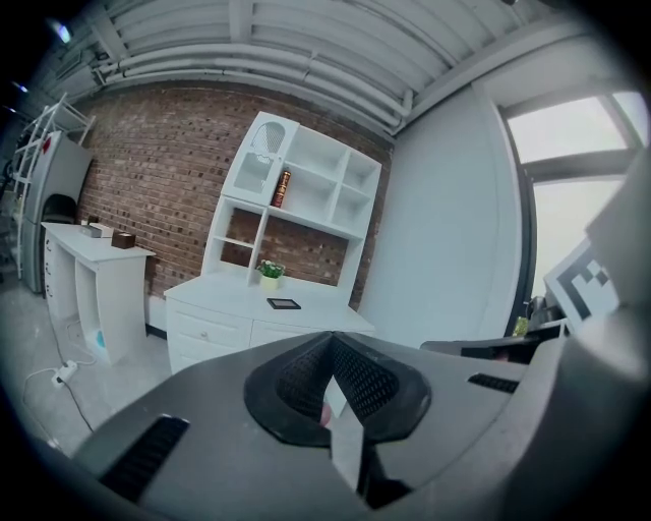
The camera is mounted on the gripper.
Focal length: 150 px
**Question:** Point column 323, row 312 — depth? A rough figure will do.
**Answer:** Roughly 83 centimeters.

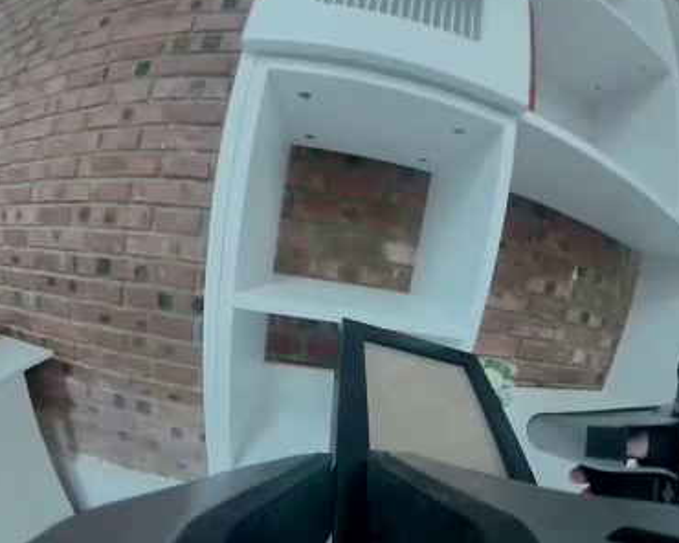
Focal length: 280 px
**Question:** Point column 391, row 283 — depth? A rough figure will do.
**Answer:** Roughly 58 centimeters.

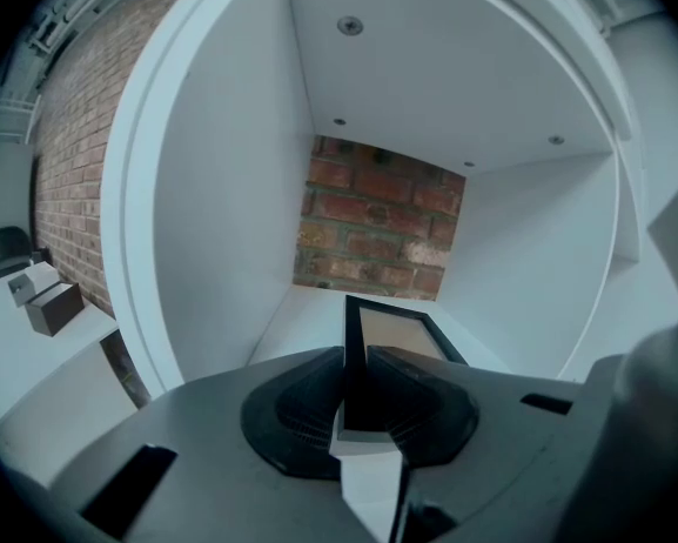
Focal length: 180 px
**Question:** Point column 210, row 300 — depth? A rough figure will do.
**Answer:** Roughly 7 centimeters.

